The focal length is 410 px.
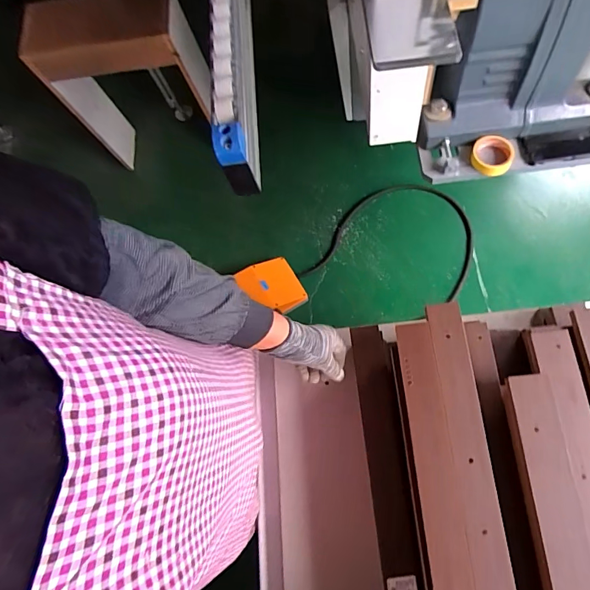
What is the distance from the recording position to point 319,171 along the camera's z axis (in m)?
1.59

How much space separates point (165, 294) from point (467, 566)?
0.49 metres

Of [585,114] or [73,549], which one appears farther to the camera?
[585,114]

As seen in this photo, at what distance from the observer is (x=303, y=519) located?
29.28 inches

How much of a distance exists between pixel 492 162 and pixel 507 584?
32.41 inches

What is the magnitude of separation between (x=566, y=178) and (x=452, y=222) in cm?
46.6

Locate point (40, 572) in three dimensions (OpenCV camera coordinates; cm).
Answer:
(-11.9, 13.3, 21.3)

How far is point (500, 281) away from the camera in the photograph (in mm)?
1404

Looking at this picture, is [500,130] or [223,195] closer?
[500,130]

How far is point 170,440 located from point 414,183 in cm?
143.1

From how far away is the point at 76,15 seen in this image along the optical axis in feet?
4.13

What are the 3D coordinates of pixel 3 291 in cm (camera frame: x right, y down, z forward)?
(-15.2, -0.2, 24.0)

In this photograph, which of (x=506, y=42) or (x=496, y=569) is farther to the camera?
(x=506, y=42)

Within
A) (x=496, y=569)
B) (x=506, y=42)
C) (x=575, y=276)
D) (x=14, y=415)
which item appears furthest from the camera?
(x=575, y=276)

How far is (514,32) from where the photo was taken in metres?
0.71

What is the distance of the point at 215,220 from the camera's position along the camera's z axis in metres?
1.71

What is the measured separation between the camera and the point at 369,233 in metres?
1.52

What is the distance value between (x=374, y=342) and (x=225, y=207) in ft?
3.94

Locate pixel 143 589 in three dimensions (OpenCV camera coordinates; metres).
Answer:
(-0.087, 0.174, 0.255)

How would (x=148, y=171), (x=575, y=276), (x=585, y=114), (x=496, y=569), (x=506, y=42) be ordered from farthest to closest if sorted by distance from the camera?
(x=148, y=171) → (x=575, y=276) → (x=585, y=114) → (x=506, y=42) → (x=496, y=569)

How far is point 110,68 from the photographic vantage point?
130.6 centimetres

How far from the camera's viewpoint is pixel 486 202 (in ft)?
4.82

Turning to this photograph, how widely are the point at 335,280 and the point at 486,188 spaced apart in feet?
2.18
